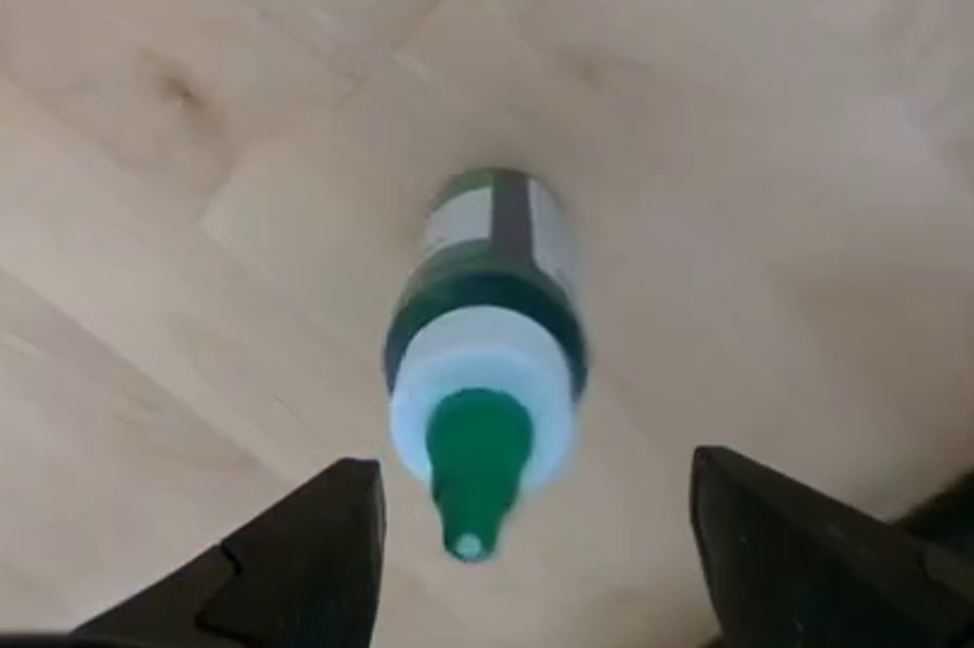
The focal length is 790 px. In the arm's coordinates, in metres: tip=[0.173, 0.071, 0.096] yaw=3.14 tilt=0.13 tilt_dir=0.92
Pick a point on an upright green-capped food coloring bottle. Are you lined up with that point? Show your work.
Upright green-capped food coloring bottle: pixel (484, 344)
Going straight down, the gripper lands at: (537, 397)
Offset right in the picture ≈ -0.009 m
Offset up in the picture ≈ 0.007 m
Picture right, in the arm's axes = (cos(yaw), sin(yaw)) = (cos(3.14), sin(3.14)) = (-1.000, 0.002)
Picture up, in the arm's axes = (-sin(yaw), cos(yaw)) = (-0.002, -1.000)
Move = offset right * picture right + offset up * picture up = -0.009 * (-1.000, 0.002) + 0.007 * (-0.002, -1.000) = (0.009, -0.007) m
Target = tip + move = (0.173, 0.071) + (0.009, -0.007) = (0.182, 0.064) m
Length of the move = sqrt(0.009^2 + (-0.007)^2) = 0.011 m
Lined up (within 0.02 m)? 0.011 < 0.02, so yes
